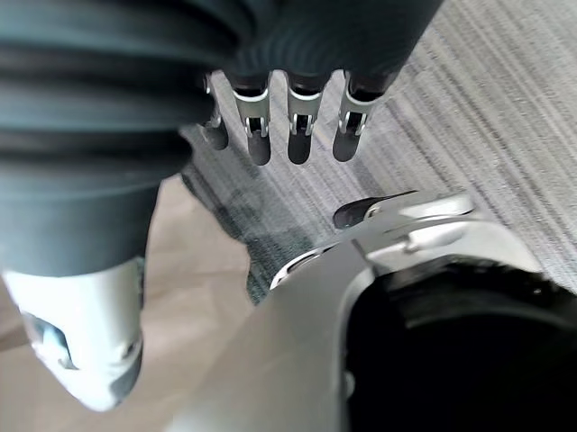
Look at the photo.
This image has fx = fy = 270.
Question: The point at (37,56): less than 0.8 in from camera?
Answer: no

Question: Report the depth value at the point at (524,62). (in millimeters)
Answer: 488

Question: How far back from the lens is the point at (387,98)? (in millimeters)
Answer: 541

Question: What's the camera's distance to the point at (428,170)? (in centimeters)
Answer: 53.7

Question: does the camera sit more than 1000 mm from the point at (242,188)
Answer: no

